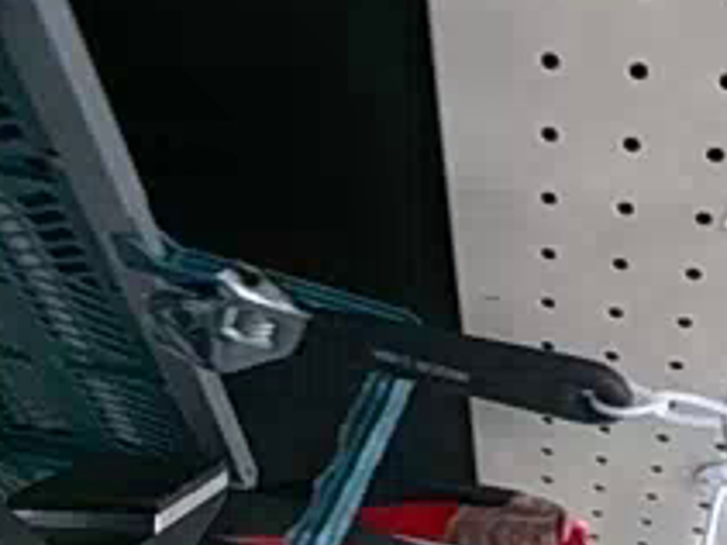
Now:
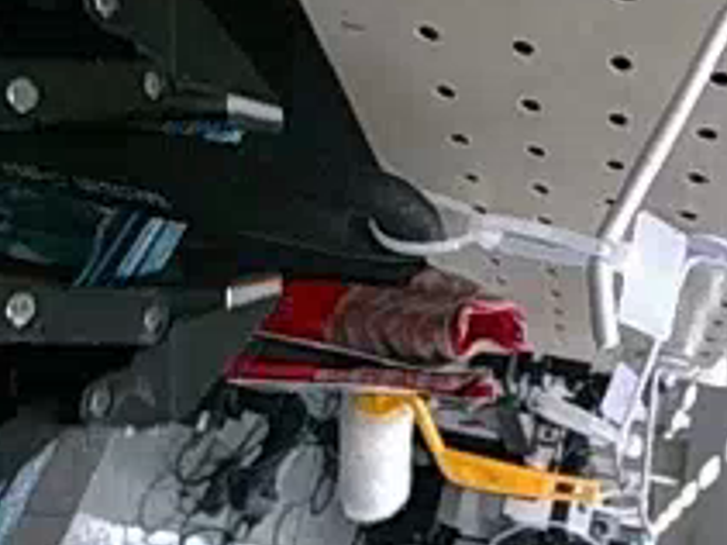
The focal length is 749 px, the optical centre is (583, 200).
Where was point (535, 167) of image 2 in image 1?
hidden
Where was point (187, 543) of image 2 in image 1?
out of view
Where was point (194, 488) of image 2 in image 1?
out of view
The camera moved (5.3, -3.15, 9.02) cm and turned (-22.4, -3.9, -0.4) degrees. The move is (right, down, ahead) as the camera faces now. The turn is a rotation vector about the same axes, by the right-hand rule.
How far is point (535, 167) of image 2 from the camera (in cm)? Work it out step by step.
In image 1: hidden, so can't triangulate
Estimated depth ~ 28.2 cm
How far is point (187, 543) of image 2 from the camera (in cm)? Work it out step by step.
In image 1: out of view, so can't triangulate
Estimated depth ~ 181.4 cm
